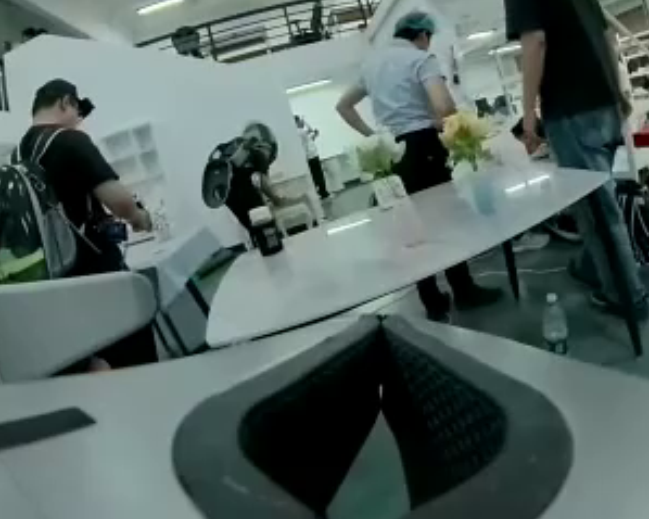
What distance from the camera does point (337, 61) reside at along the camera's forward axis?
15.592ft

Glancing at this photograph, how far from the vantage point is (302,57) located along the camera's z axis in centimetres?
459.5

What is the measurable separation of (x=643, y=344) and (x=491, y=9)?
445.4 cm

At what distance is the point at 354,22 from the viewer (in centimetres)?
472.2

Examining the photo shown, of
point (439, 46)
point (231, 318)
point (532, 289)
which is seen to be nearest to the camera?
point (231, 318)

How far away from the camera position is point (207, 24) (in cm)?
448.7

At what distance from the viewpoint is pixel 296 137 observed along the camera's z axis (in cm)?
403.2

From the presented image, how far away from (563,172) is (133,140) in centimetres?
424.0

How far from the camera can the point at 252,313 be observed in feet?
2.513

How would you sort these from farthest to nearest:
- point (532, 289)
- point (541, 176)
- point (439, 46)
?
point (439, 46), point (532, 289), point (541, 176)

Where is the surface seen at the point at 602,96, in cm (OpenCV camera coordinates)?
(98.3, -52.1, 80.2)

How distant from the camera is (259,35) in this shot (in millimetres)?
4678

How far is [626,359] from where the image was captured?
97.2 centimetres

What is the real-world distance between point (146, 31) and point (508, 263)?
6396 mm

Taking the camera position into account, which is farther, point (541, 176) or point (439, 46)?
point (439, 46)

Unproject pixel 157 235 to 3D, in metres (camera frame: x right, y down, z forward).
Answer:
(-1.032, -0.107, 2.000)

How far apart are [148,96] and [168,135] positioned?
21.34 inches

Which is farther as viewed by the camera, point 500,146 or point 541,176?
point 500,146

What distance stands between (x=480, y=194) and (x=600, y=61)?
739mm

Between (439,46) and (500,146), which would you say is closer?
(500,146)

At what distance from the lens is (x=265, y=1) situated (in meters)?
4.727

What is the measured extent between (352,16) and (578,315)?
5.661 metres

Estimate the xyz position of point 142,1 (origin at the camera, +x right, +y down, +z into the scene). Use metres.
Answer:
(-3.463, -4.180, 4.338)
